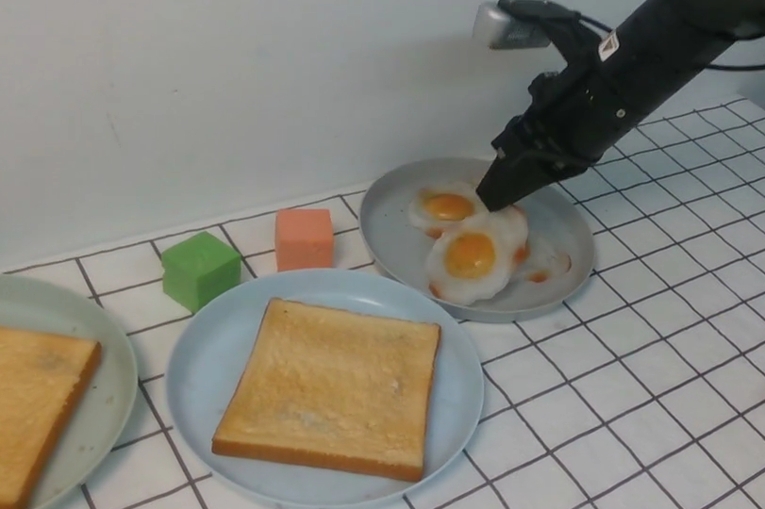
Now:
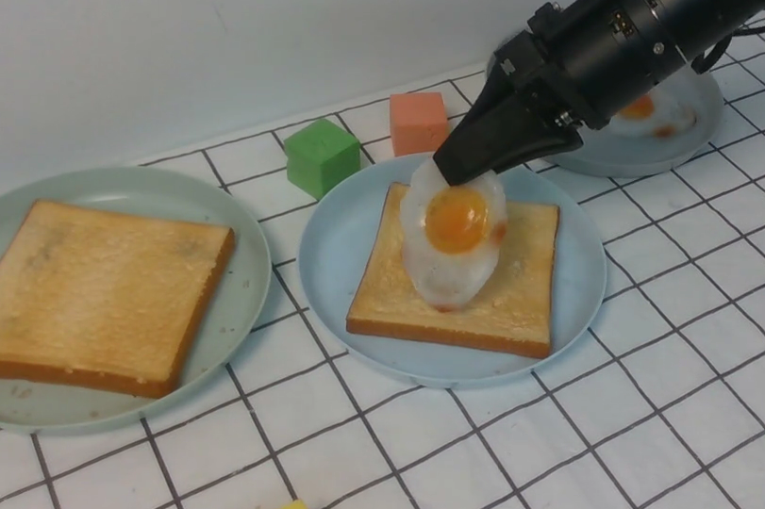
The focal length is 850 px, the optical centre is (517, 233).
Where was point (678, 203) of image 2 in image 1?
[557, 324]
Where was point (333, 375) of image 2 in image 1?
[194, 499]
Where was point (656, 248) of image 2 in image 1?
[535, 369]
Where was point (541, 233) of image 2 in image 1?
[421, 352]
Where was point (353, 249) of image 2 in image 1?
[227, 365]
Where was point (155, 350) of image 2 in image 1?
[5, 469]
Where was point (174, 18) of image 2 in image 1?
[57, 127]
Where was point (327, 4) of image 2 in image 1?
[219, 120]
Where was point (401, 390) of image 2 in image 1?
out of view
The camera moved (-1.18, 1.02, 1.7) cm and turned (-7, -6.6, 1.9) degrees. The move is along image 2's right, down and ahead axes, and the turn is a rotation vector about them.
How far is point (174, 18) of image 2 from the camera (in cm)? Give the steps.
Match in image 1: (57, 127)
Lens distortion: small
With the camera's turn undone = (57, 127) rotated by (7, 6.6, -1.9) degrees = (164, 41)
Disparity in y = 41 - 18 = 23 px
Pixels from centre = 41 - 233 = -192 px
Depth = (focal length * move down - pixels from centre * move ahead) / disparity = (850 * 1.02 - (-192) * 1.7) / 23 = (867 - (-326.4)) / 23 = 1193.4 / 23 = 51.9 cm
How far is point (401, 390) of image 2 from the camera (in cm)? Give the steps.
Match in image 1: out of view, so can't triangulate
Depth ≈ 47.3 cm
